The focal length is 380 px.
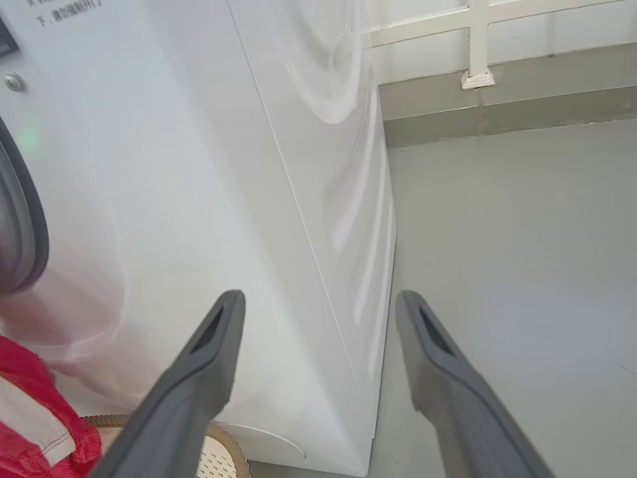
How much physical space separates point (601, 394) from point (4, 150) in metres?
0.571

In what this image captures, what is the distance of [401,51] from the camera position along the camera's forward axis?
0.979 m

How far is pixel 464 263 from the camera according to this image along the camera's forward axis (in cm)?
60.3

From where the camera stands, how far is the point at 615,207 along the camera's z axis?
60.7 centimetres

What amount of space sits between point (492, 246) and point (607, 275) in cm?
15.4

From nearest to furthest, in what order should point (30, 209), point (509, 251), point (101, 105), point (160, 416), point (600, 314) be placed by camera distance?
point (160, 416) → point (101, 105) → point (30, 209) → point (600, 314) → point (509, 251)

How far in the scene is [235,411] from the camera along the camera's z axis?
33.0cm

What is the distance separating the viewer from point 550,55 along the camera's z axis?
96.1 centimetres

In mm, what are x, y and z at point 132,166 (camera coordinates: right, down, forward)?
(-83, -32, 166)

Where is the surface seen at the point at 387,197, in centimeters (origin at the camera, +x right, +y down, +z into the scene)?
(11.0, -6.4, 59.8)

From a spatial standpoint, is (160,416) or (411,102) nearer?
(160,416)

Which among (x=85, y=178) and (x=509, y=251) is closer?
(x=85, y=178)

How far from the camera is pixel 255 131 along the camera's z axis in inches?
7.19

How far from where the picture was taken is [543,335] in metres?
0.478

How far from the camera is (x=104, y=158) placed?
0.547 feet

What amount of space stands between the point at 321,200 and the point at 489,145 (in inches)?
27.24

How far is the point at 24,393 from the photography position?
271 millimetres

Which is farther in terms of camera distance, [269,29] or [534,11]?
[534,11]

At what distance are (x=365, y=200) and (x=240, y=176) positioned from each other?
0.270m

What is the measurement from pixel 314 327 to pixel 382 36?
2.858ft

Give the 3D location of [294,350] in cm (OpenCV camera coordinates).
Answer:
(-1.4, 7.3, 24.3)

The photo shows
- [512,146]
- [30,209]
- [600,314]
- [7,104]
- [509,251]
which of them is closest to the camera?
[7,104]

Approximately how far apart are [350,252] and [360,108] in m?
0.168
